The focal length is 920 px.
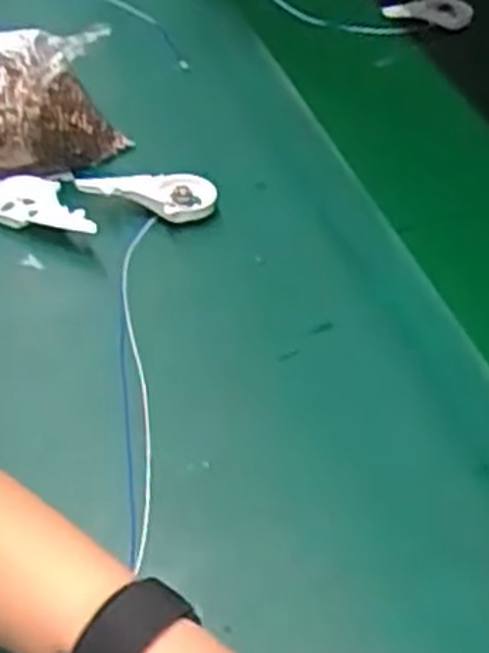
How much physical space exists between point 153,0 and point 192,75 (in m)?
0.188

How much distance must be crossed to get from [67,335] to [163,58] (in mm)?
365

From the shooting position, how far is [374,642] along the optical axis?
0.440m

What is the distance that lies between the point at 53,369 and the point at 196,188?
0.642 ft

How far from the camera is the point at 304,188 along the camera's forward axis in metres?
0.691

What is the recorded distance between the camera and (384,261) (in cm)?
61.7

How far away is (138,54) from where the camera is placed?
2.775 feet

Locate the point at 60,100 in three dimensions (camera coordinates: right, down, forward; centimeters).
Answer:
(-13.4, -16.3, 68.7)

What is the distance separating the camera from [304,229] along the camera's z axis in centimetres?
66.1

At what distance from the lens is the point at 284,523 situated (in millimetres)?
477

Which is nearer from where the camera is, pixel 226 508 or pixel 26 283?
pixel 226 508

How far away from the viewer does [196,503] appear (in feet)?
1.599

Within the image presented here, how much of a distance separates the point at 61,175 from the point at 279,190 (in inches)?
6.31

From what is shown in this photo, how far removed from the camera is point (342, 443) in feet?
1.656

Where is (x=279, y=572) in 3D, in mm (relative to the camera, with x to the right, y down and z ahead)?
(18, 125, 459)

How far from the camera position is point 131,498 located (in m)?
0.510

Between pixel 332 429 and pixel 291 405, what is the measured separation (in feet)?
0.098

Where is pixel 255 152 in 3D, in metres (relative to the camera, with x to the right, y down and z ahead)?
(0.008, -0.132, 0.728)

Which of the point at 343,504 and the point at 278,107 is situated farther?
the point at 278,107

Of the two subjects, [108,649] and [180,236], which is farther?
[180,236]

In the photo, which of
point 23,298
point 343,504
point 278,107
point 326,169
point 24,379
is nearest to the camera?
point 343,504

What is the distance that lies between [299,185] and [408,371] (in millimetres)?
208

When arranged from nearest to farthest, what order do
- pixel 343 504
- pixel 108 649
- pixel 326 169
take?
1. pixel 108 649
2. pixel 343 504
3. pixel 326 169
